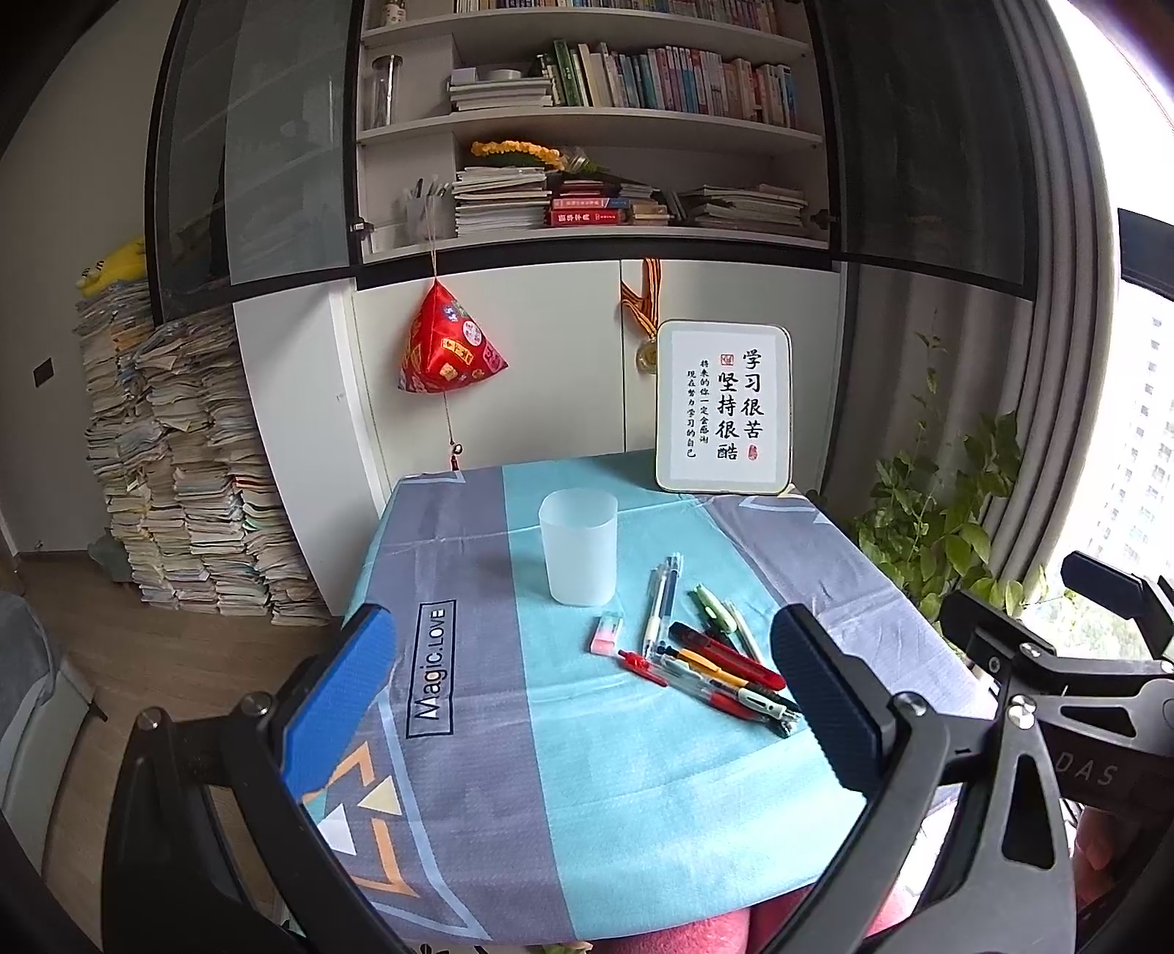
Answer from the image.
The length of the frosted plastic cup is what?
approximately 4.6 inches
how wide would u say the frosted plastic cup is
approximately 2.7 inches
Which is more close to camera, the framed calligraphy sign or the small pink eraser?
the small pink eraser
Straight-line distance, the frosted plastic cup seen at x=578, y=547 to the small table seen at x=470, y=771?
approximately 8.3 inches
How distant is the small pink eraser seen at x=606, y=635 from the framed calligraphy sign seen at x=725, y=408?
approximately 14.3 inches
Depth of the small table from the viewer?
approximately 10.6 inches
